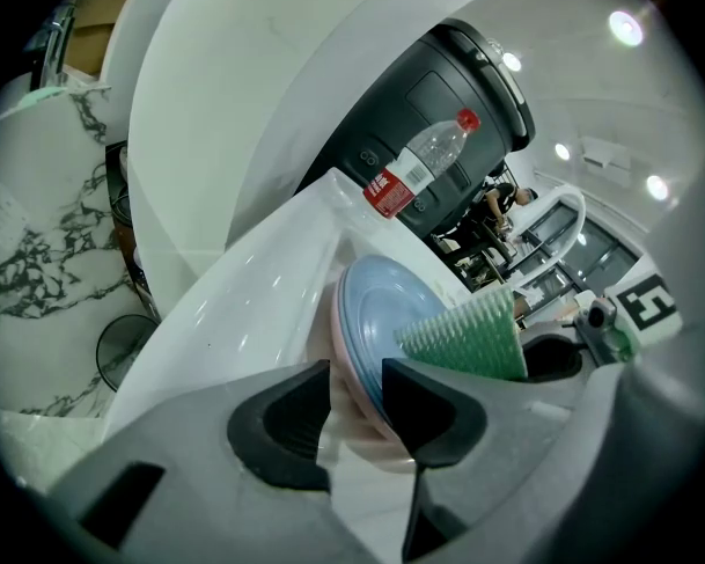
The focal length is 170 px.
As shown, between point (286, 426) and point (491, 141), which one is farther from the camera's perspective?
point (491, 141)

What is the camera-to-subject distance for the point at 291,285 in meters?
0.120

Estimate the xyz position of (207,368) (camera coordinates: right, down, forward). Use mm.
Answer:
(-62, 38, 59)

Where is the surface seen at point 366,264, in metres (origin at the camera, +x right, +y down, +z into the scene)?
(0.016, -0.020, 0.200)

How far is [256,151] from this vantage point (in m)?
0.116

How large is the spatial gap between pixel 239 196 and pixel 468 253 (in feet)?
2.941

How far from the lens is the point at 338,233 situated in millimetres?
209

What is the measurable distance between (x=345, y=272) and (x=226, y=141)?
0.161 meters

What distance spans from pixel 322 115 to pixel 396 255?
238 mm

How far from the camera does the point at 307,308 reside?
12.4cm

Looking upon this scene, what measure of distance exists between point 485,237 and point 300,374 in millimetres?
906

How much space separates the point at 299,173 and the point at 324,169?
20.9 cm

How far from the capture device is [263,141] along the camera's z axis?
0.114m

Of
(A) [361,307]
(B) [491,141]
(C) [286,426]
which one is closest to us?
(C) [286,426]

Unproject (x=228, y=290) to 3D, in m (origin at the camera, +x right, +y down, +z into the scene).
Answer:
(-0.064, 0.005, 0.080)

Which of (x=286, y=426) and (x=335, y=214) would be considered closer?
(x=286, y=426)

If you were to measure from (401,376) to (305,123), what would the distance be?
0.251 m

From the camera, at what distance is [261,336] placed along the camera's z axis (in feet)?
0.284

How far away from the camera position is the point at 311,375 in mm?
77

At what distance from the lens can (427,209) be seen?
0.554 m

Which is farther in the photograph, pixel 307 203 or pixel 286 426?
pixel 307 203

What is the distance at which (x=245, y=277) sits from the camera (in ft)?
0.302

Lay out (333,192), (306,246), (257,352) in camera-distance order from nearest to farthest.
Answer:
(257,352) → (306,246) → (333,192)
